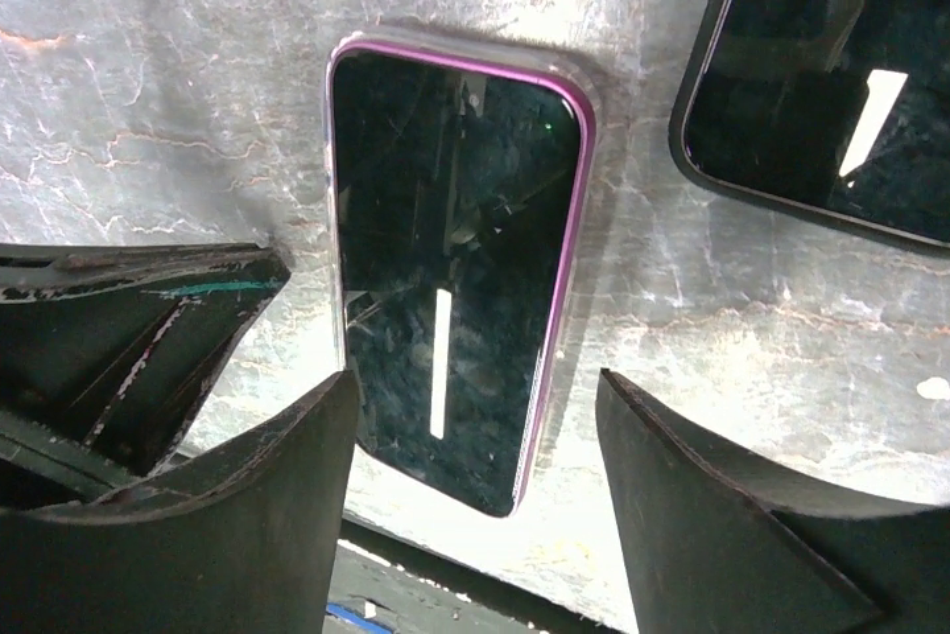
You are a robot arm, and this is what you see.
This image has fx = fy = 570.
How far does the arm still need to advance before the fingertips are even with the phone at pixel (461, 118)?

4.0 centimeters

